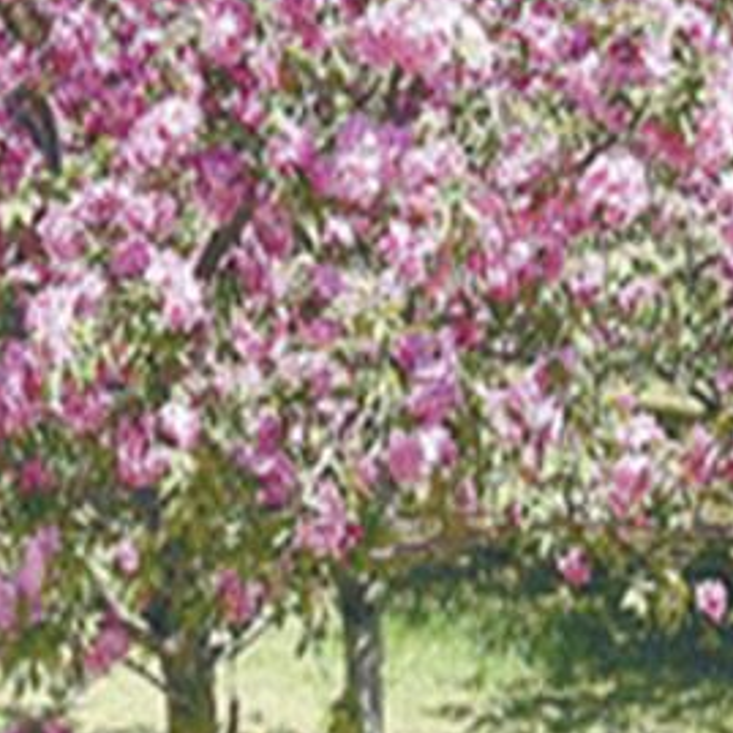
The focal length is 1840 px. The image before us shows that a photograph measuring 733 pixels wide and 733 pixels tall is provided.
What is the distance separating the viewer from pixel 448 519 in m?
5.06

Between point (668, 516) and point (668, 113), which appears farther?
point (668, 516)

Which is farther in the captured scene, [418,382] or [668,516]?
[668,516]

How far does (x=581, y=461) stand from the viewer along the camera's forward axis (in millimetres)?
5002

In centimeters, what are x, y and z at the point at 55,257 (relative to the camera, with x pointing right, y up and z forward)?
(-71, 25, 413)

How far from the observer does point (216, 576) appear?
4765 millimetres

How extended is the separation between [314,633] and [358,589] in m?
4.26

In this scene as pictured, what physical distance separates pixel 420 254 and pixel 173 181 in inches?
24.4

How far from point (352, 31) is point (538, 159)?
0.72 m

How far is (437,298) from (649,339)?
45.8 inches

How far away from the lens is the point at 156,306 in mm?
4174

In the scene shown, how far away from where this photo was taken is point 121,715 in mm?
12805

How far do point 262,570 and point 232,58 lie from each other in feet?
4.10

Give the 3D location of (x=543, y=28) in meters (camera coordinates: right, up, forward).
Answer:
(0.43, 0.83, 4.53)

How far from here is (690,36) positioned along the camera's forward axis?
178 inches

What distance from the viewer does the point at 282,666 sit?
1389cm

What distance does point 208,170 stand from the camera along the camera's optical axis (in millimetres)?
4332

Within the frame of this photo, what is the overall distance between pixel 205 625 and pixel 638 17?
200 centimetres

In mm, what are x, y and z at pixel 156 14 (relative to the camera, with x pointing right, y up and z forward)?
(-508, 853, 4402)

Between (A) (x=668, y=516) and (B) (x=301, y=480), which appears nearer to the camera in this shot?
(B) (x=301, y=480)

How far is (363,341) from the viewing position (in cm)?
439
